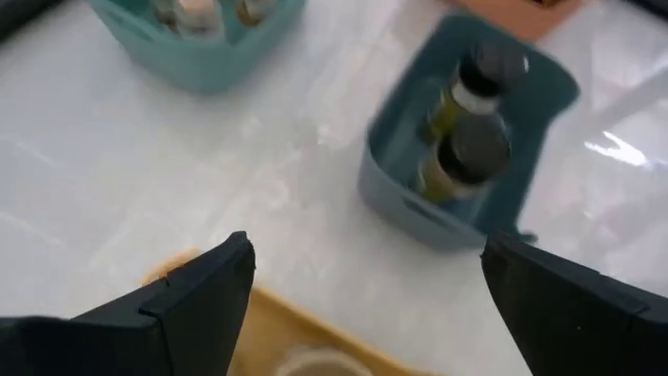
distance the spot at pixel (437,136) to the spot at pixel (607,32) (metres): 0.378
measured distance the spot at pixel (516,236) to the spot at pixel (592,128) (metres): 0.248
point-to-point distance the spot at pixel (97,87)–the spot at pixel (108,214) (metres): 0.123
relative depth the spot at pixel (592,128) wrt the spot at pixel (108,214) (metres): 0.145
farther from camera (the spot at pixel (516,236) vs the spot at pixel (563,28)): spot at pixel (563,28)
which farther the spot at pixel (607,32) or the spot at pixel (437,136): spot at pixel (607,32)
